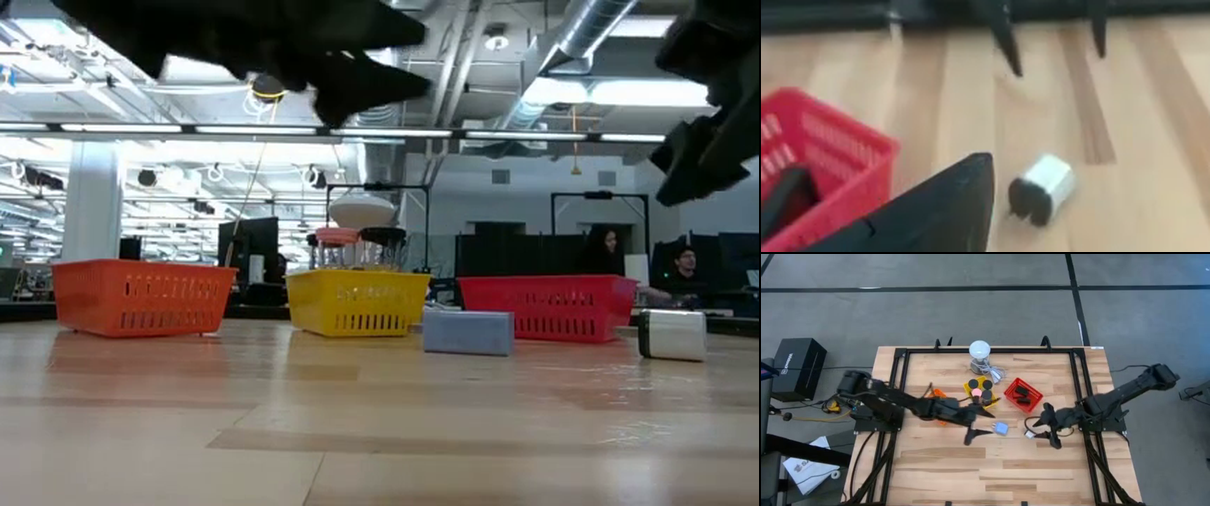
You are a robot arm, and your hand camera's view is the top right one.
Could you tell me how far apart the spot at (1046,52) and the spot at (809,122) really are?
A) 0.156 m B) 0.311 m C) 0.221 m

C

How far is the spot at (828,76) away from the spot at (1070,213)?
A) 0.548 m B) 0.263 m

B

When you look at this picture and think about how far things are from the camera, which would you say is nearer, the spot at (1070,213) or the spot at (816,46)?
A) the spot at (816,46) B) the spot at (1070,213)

B

